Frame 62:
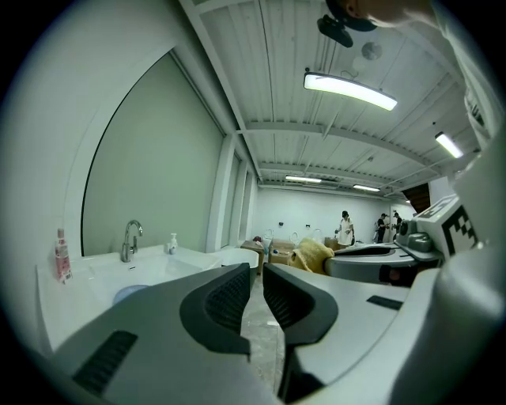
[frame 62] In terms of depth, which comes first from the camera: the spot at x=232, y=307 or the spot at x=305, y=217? spot at x=232, y=307
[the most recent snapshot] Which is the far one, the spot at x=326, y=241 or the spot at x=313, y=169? spot at x=326, y=241
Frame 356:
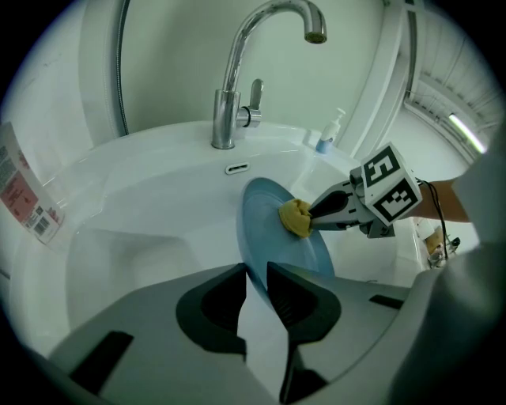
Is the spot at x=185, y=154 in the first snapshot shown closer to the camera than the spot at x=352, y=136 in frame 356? Nope
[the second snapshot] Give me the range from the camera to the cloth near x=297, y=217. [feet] 0.6
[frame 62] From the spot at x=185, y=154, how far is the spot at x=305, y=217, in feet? 14.0
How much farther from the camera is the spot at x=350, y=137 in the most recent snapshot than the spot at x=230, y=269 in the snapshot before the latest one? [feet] 2.6
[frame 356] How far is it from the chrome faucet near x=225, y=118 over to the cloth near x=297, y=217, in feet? 0.7
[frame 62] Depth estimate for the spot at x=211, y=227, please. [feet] 5.8
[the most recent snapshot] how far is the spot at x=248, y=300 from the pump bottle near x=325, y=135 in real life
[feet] 1.7
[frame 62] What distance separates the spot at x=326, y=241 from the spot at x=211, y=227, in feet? 12.9
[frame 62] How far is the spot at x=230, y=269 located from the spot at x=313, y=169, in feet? 12.4
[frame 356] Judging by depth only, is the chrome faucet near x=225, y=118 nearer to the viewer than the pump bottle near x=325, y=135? Yep
